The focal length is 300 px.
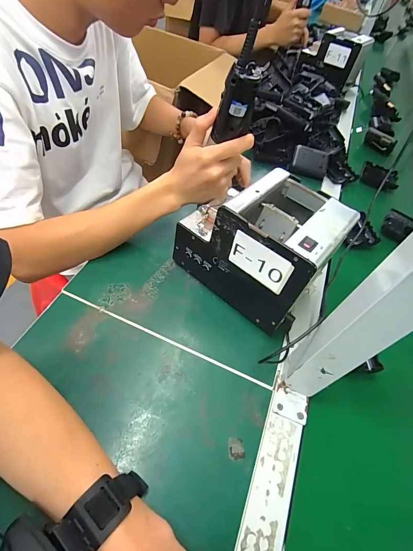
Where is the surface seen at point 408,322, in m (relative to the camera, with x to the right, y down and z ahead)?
(0.149, 0.034, 0.231)

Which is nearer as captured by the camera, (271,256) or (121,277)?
(271,256)

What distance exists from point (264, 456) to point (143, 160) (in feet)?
2.42

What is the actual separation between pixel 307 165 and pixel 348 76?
1.795 ft

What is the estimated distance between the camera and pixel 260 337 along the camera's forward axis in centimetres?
40.9

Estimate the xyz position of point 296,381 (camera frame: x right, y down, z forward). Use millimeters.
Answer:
(103, 122, 357)

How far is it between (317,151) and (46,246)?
0.58m

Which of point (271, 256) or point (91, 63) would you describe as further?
point (91, 63)

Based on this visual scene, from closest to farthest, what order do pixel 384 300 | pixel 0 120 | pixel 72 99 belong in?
pixel 384 300 < pixel 0 120 < pixel 72 99

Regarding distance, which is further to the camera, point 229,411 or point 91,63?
point 91,63

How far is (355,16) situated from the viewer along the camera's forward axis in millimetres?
1668

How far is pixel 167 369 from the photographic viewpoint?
0.36 m

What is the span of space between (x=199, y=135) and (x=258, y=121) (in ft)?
1.22

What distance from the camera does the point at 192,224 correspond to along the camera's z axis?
1.341ft

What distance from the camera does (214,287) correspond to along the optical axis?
440 millimetres

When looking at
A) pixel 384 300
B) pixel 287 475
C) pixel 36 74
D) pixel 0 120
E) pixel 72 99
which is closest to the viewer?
pixel 384 300

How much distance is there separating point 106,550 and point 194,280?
0.30 meters

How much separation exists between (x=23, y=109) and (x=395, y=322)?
485 millimetres

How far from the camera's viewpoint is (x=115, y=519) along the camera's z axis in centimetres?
23.3

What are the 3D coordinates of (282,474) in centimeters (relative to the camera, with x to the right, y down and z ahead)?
(7.9, 20.7, 32.2)

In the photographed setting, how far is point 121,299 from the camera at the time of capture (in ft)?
1.34

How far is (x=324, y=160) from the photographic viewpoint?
0.67m

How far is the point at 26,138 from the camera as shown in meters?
0.39
